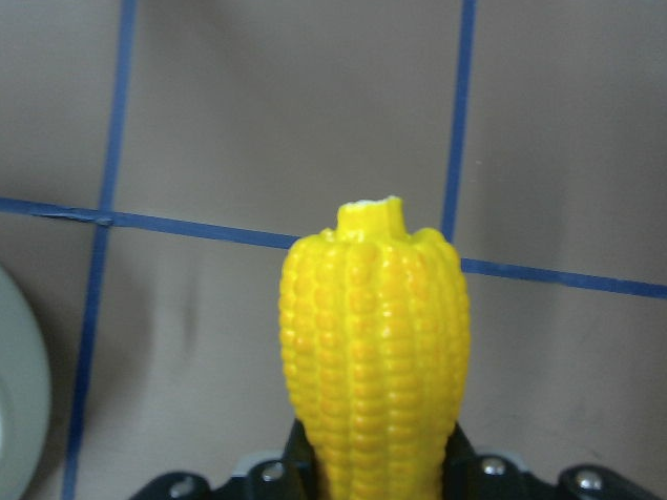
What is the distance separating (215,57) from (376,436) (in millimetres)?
303

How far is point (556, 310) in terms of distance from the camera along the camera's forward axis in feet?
1.147

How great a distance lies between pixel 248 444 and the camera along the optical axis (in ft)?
1.133

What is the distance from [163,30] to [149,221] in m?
0.135

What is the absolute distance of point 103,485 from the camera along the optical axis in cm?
34.3

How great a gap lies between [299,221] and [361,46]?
0.132 metres

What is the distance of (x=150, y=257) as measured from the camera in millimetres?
344

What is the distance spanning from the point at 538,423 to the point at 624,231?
0.498ft

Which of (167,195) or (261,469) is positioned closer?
(261,469)

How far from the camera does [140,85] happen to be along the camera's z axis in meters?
0.344

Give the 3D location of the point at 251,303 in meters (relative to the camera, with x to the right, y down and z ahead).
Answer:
(-0.058, 0.038, 0.346)

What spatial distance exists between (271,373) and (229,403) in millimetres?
37

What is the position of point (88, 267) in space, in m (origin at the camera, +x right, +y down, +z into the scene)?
(-0.172, 0.012, 0.343)

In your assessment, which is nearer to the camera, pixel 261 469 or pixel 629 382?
pixel 261 469

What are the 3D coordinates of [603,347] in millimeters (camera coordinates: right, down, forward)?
(194, 70, 350)

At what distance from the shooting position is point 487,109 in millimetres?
349

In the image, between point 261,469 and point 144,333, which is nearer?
point 261,469

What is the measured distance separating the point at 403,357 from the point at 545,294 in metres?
0.267

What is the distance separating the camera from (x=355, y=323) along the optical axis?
118 mm

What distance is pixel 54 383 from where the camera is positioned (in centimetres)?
34.2

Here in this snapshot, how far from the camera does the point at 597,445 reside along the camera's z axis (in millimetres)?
349
